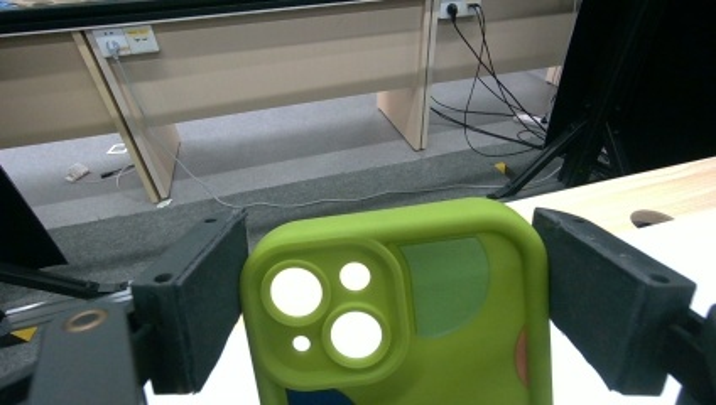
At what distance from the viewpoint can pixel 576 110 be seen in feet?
4.244

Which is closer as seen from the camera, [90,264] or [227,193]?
[90,264]

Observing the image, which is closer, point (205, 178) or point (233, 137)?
point (205, 178)

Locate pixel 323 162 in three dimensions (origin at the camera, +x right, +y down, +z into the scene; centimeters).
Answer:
(-16.3, -19.0, 174.6)

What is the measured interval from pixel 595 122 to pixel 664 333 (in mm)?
1464

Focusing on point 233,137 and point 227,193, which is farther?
point 233,137

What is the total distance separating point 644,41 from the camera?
1102mm

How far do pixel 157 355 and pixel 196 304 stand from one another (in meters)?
0.011

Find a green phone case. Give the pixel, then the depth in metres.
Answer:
[397,311], 0.086 metres

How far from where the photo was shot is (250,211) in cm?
148.1

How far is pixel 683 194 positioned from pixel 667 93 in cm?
90.3

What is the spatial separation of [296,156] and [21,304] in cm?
115.4

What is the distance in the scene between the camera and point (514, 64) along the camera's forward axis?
1611 millimetres

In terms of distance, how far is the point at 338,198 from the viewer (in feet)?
4.990

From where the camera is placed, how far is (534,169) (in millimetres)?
1375

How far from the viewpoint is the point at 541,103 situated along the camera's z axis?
207.1 centimetres

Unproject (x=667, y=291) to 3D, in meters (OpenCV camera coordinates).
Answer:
(0.054, 0.016, 0.064)

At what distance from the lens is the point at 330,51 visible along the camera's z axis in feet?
4.612
